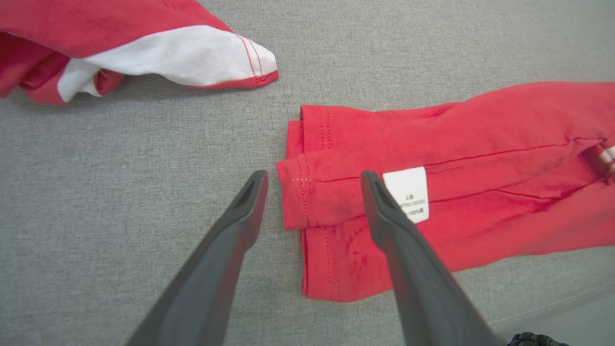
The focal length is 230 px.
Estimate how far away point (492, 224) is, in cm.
15.3
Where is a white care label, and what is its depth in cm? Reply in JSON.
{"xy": [404, 181], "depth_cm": 13.5}
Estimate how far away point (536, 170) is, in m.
0.153
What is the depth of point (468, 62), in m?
0.210
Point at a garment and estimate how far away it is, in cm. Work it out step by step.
Location: (505, 145)
Edge pixels: (443, 104), (460, 269)
Size in pixels = √((460 − 443)² + (269 − 104)²) = 166 px
Actual size ≈ 11.3 cm
Depth = focal length × actual size ÷ size in pixels = 230 × 11.3 ÷ 166 = 15.7 cm
